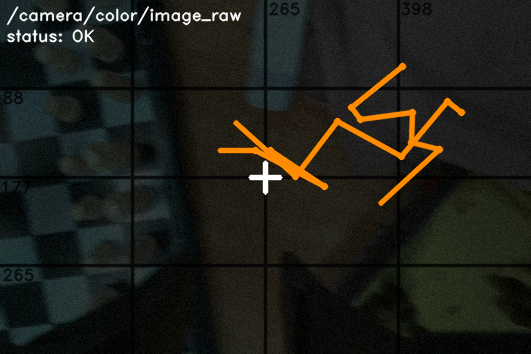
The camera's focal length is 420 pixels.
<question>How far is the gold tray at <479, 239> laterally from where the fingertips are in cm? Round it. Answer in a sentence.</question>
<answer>That's 16 cm to the right.</answer>
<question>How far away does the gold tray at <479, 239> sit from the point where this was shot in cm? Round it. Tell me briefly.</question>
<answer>Maybe 28 cm.</answer>
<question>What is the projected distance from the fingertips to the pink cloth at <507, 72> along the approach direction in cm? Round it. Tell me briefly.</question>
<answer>Approx. 7 cm.</answer>
